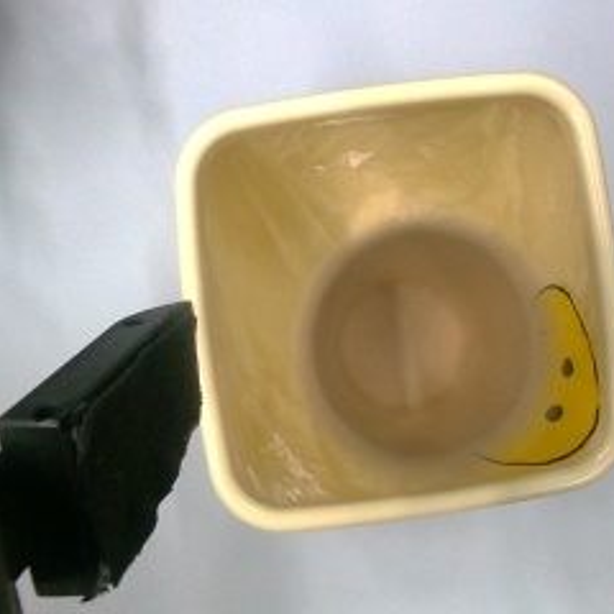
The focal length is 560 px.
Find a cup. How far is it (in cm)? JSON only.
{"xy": [418, 336], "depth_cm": 33.8}
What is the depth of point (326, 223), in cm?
28.9
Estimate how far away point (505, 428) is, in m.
0.251
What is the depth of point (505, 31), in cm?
35.4
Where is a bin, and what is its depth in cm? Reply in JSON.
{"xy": [216, 318], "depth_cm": 20.9}
